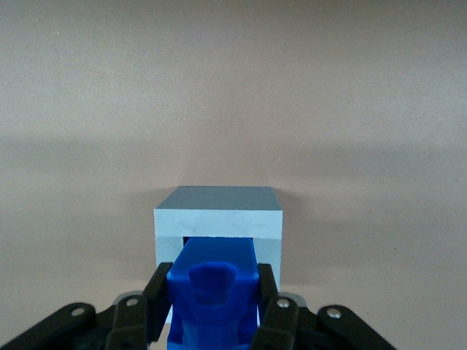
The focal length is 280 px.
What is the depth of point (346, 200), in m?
0.270
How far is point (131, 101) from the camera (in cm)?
25.6
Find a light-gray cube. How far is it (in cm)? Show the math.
Position in the image: (220, 219)
Endpoints: (154, 233), (281, 238)
Span in pixels = sqrt((281 - 154)^2 + (238 - 233)^2) = 127 px
Physical span: about 8.7 cm
Distance = focal length * physical span / span in pixels = 280 * 8.7 / 127 = 19.2 cm
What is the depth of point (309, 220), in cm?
27.3
